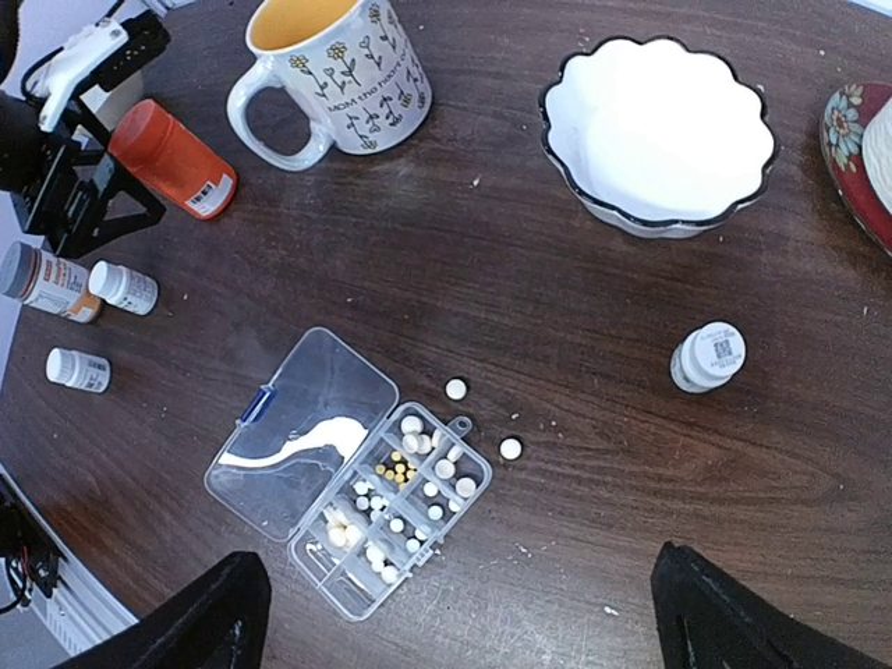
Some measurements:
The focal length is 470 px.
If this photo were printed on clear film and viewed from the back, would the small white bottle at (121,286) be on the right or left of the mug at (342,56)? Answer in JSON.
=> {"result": "right"}
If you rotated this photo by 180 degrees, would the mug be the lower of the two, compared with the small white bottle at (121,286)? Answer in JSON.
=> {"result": "yes"}
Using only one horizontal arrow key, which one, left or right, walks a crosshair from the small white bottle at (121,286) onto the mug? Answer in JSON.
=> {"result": "right"}
